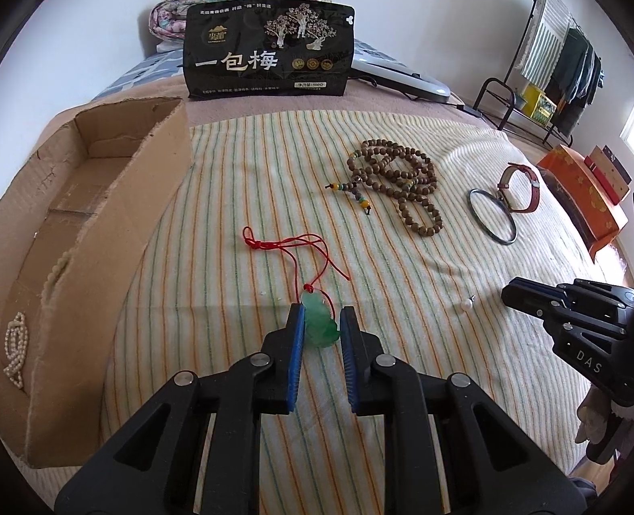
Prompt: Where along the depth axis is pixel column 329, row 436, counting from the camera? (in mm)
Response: It's 99 mm away.

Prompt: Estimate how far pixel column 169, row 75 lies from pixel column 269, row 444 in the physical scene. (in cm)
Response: Roughly 64.1 cm in a straight line.

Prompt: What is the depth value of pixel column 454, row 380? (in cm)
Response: Approximately 6.2 cm.

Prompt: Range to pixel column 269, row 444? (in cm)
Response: Depth: 9.3 cm.

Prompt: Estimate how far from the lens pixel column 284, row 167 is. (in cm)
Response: 19.6 cm from the camera.

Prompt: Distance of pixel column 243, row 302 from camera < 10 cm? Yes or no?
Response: No

